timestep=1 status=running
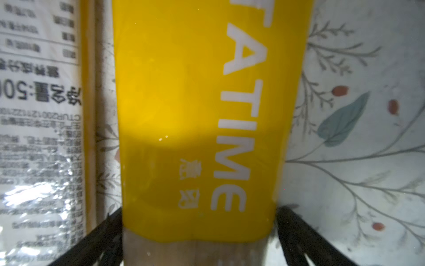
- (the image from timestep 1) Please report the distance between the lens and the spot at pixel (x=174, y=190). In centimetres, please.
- 6.4 centimetres
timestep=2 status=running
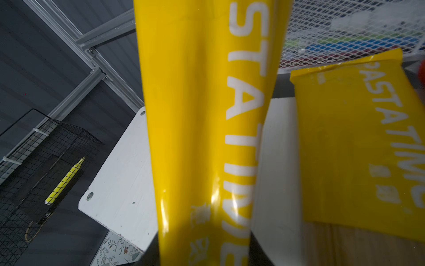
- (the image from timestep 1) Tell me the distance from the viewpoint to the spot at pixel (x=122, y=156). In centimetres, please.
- 6.6 centimetres
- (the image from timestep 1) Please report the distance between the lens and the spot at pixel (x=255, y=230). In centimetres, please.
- 7.0 centimetres
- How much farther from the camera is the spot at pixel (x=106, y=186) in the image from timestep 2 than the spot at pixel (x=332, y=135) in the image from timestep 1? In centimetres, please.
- 14.6 centimetres
